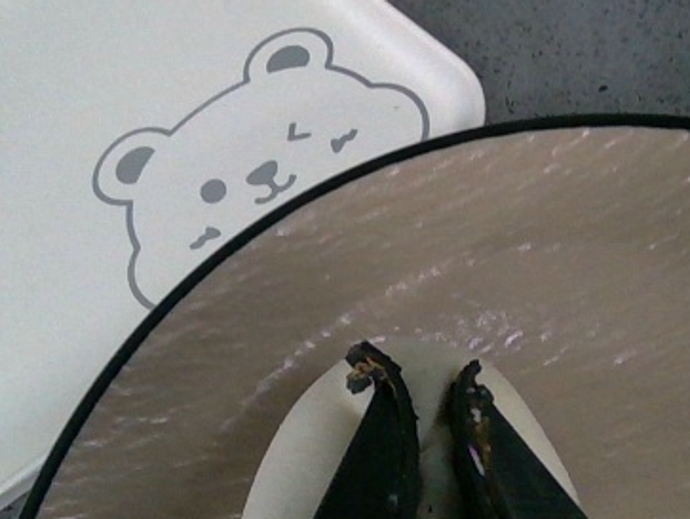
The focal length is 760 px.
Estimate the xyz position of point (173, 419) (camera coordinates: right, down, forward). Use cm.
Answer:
(-3.8, 3.6, 17.0)

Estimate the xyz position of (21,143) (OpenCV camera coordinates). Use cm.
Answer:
(-13.0, -4.7, 30.6)

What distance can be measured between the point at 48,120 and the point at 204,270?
6.56 inches

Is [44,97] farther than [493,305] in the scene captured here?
Yes

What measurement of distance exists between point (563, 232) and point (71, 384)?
0.506 ft

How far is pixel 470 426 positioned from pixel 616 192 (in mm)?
102

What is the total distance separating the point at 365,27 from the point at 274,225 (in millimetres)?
131

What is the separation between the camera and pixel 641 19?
0.829 feet

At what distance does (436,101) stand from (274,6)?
95 millimetres

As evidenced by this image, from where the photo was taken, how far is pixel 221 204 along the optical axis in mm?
258

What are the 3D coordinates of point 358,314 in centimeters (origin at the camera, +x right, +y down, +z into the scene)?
(0.3, 1.3, 17.9)

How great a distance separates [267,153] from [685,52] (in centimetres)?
14.2

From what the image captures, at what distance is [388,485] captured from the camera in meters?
0.076

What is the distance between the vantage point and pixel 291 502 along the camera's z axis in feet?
0.345

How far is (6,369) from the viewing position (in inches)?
9.62

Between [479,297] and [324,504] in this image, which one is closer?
[324,504]

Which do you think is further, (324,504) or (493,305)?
(493,305)

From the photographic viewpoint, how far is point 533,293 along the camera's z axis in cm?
17.4

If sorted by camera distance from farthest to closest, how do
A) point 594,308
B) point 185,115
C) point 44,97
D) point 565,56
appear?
point 44,97 → point 185,115 → point 565,56 → point 594,308

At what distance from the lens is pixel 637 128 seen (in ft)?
0.546

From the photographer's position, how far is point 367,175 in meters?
0.181

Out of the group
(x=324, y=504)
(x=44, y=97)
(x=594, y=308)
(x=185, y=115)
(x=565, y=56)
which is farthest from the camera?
(x=44, y=97)

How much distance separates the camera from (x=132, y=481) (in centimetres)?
16.4
